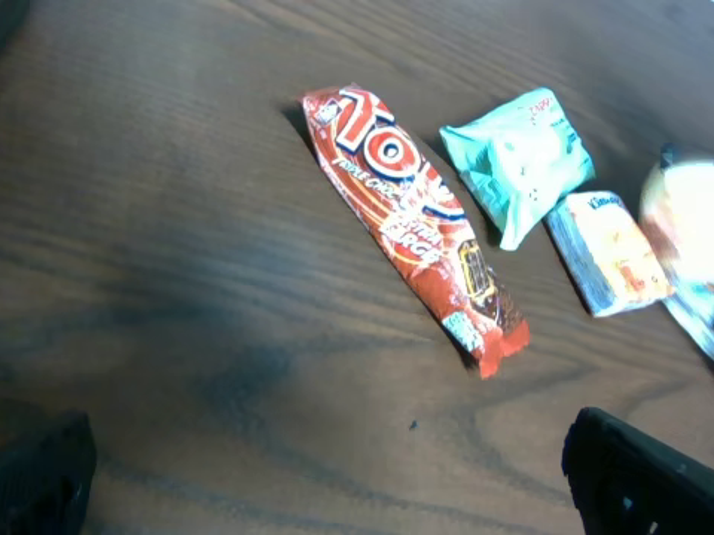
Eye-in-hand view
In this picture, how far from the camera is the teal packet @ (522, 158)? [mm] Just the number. 290
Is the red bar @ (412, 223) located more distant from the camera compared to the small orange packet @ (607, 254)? No.
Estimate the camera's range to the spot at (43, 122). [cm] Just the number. 19.0
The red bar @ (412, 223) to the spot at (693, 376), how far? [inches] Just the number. 8.9
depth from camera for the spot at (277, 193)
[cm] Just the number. 23.1
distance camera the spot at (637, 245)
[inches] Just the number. 12.2
